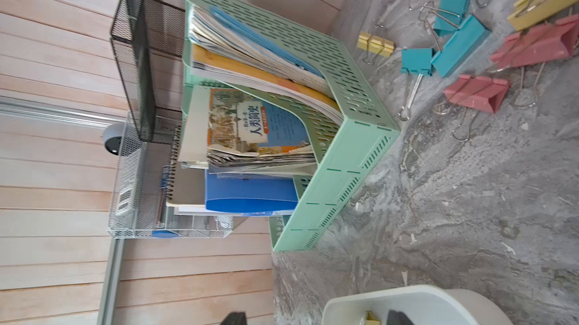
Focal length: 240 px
Is the horizontal gap from the pink clip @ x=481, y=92 to the right edge bigger than half the image width?
No
Which half of the picture (right or left) would you mask so that the pink clip disappears?
Right
